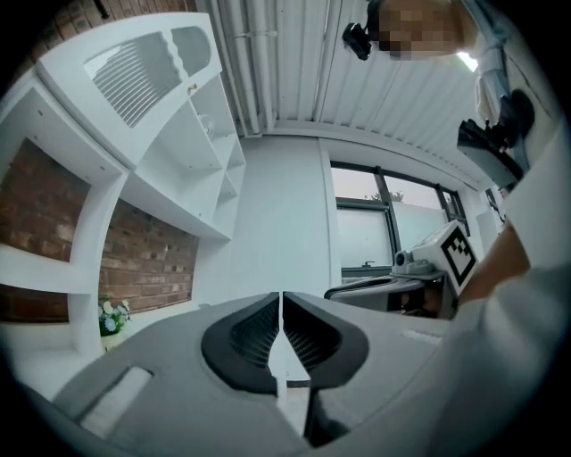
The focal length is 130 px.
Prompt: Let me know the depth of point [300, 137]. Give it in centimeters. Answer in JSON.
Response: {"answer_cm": 161.2}

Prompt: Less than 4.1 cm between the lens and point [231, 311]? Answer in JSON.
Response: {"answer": false}

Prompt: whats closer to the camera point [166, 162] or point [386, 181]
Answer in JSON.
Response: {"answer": "point [166, 162]"}

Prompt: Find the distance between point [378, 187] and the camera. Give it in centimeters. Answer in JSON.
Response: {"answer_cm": 179.0}

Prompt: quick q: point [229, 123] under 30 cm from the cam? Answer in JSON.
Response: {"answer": false}

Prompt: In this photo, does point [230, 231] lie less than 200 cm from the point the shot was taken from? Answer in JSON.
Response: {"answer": true}

